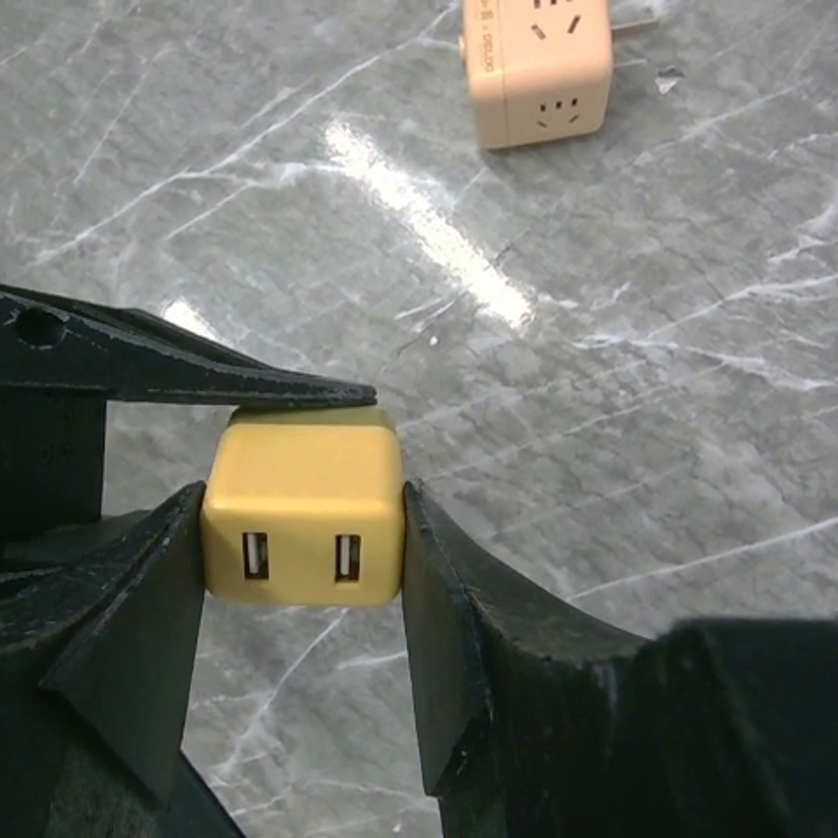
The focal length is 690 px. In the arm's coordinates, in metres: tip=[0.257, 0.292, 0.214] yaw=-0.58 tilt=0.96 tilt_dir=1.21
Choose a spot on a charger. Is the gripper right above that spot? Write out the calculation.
Charger: pixel (301, 498)
Spot straight below the gripper: (441, 472)
Offset right in the image ~ 0.006 m (as if seen from straight overhead; perspective puts the point's pixel left of the landing spot)
Offset up in the image ~ 0.002 m
Image right, in the arm's axes = (cos(yaw), sin(yaw)) = (cos(-0.58), sin(-0.58)) = (0.836, -0.548)
Image up, in the arm's axes = (-sin(yaw), cos(yaw)) = (0.548, 0.836)
Move = offset right * image right + offset up * image up = 0.006 * (0.836, -0.548) + 0.002 * (0.548, 0.836) = (0.006, -0.002) m
Target = tip + move = (0.257, 0.292) + (0.006, -0.002) = (0.263, 0.290) m
Length of the move = sqrt(0.006**2 + (-0.002)**2) = 0.006 m
Lined up (within 0.02 m)? 0.006 < 0.02, so yes
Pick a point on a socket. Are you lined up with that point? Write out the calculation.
Socket: pixel (542, 70)
Spot straight below the gripper: (441, 472)
Offset right in the image ~ 0.052 m
Offset up in the image ~ 0.164 m
Image right, in the arm's axes = (cos(yaw), sin(yaw)) = (cos(-0.58), sin(-0.58)) = (0.836, -0.548)
Image up, in the arm's axes = (-sin(yaw), cos(yaw)) = (0.548, 0.836)
Move = offset right * image right + offset up * image up = 0.052 * (0.836, -0.548) + 0.164 * (0.548, 0.836) = (0.133, 0.109) m
Target = tip + move = (0.257, 0.292) + (0.133, 0.109) = (0.390, 0.401) m
Length of the move = sqrt(0.133**2 + 0.109**2) = 0.172 m
Lined up (within 0.02 m)? 0.172 >= 0.02, so no
